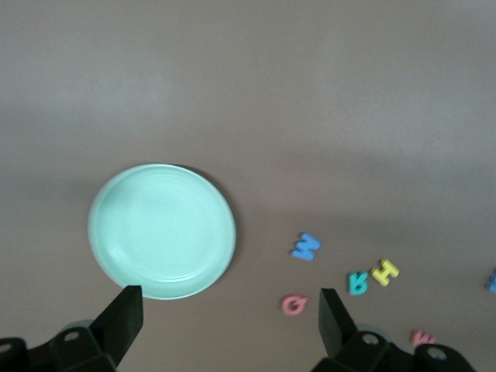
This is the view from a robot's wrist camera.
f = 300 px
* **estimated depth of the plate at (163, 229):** 17.1 in
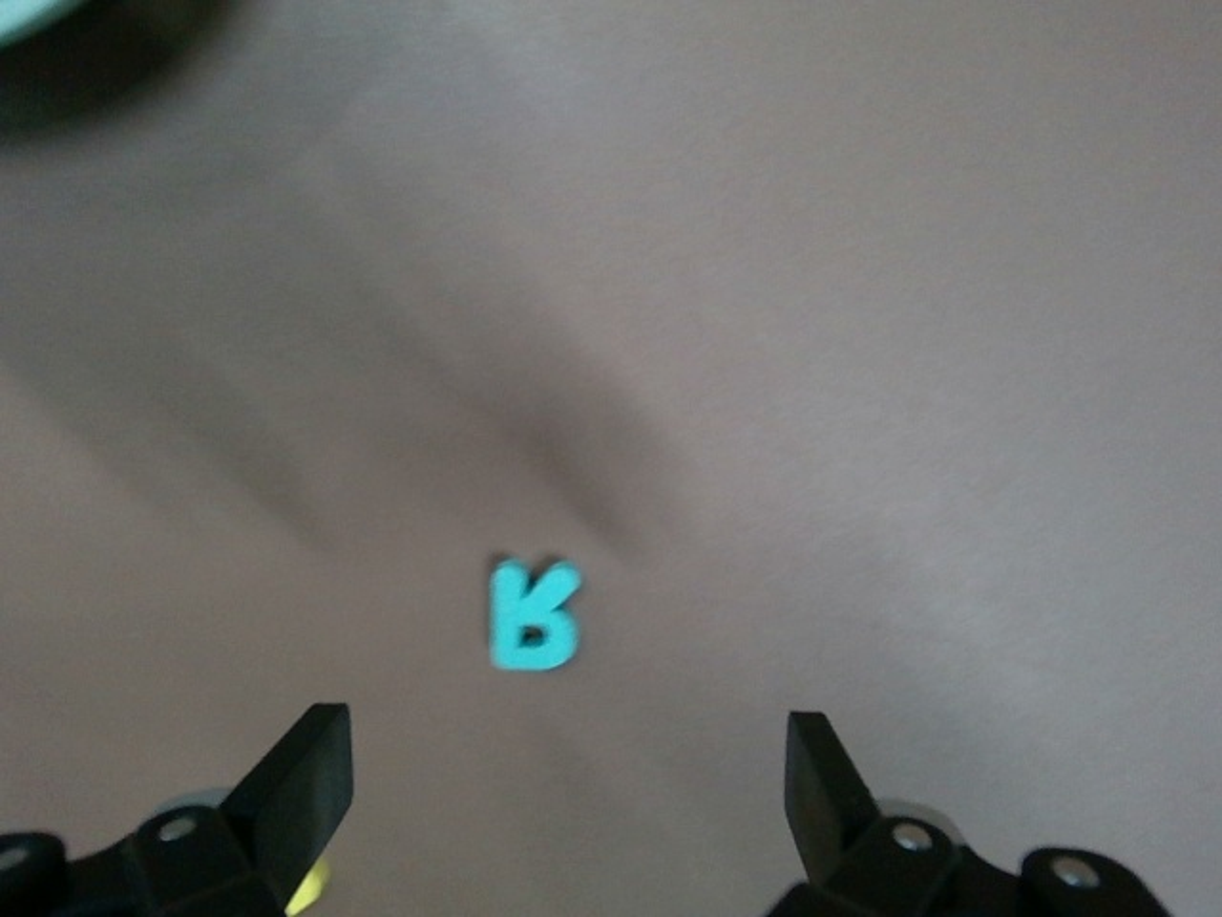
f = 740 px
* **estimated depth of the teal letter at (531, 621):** 9.0 in
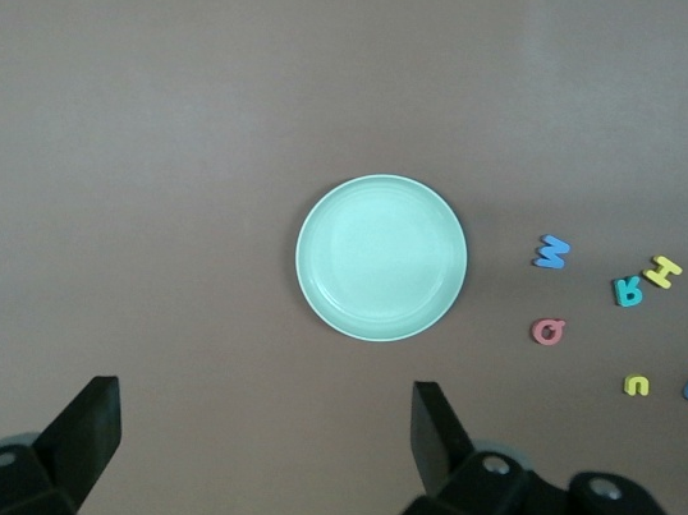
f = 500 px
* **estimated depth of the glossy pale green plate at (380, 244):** 23.6 in
